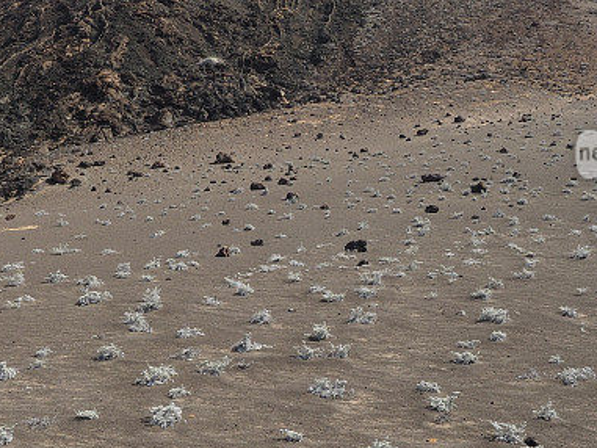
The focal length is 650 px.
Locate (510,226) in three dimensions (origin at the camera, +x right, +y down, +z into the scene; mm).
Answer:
(5594, 25, 17188)

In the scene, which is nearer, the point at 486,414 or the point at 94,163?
the point at 486,414

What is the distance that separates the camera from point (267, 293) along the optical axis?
1296cm

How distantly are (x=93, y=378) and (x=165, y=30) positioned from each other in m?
32.6

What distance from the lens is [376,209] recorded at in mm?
19776

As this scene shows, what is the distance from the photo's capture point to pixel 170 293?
1311 centimetres

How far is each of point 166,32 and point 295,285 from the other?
29107 millimetres

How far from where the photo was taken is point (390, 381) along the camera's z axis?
8982 mm

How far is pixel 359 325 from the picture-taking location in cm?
1105

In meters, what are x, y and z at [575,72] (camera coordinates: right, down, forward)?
(15.81, -8.64, 36.11)

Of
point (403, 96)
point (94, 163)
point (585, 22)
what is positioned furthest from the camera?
point (585, 22)

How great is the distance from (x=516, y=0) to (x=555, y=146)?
2368 centimetres

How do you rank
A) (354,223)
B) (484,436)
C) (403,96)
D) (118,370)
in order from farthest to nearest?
1. (403,96)
2. (354,223)
3. (118,370)
4. (484,436)

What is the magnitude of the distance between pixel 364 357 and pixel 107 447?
3910 mm

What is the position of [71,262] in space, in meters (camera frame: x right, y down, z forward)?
(-5.59, 0.91, 16.07)

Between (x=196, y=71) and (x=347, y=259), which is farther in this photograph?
(x=196, y=71)

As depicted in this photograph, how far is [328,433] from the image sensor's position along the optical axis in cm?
766

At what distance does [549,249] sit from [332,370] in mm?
7929

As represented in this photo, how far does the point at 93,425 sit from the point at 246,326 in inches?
144

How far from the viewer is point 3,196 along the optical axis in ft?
80.3

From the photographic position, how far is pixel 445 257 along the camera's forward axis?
1477 cm

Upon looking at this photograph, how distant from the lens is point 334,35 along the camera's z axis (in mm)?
41790
